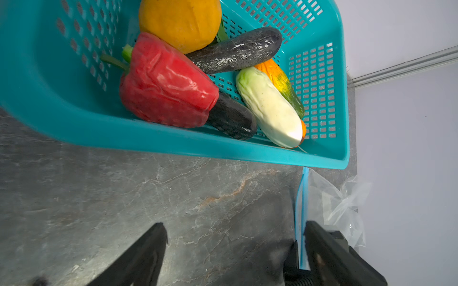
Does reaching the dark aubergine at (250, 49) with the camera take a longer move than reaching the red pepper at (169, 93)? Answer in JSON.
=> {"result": "yes"}
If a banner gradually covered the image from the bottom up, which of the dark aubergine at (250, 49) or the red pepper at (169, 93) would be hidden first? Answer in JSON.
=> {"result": "the red pepper"}
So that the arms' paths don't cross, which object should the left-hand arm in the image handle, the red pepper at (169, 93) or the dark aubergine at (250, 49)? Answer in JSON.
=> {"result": "the red pepper"}
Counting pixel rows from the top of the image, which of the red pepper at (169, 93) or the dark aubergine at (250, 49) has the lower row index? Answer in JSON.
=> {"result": "the dark aubergine"}
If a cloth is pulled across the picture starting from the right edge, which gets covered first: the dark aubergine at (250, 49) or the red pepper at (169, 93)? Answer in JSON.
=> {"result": "the dark aubergine"}
